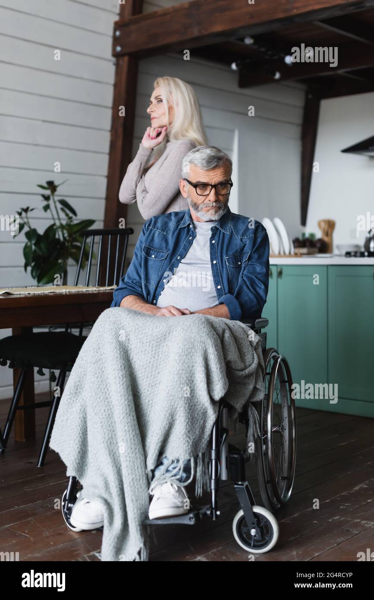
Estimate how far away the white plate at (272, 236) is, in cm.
449.6
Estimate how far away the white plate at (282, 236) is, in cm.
456.6
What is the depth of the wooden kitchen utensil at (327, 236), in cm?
575.0
